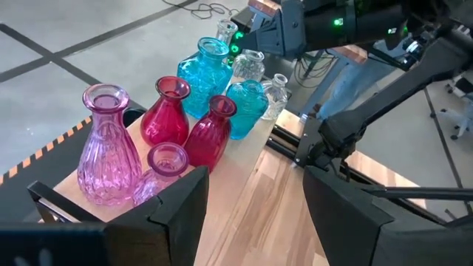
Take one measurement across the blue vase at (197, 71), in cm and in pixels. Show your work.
Real size ~ 7.3 cm
Edges: (184, 60), (223, 91)
Size in pixels = sqrt((223 - 184)**2 + (91 - 60)**2) = 50 px
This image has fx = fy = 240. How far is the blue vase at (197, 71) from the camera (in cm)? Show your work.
Distance = focal length * real size / size in pixels = 240 * 7.3 / 50 = 35.0 cm
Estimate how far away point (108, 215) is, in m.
0.271
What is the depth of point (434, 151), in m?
2.689
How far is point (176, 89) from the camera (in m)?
0.303
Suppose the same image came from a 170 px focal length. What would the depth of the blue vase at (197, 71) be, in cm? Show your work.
Distance = focal length * real size / size in pixels = 170 * 7.3 / 50 = 24.8 cm
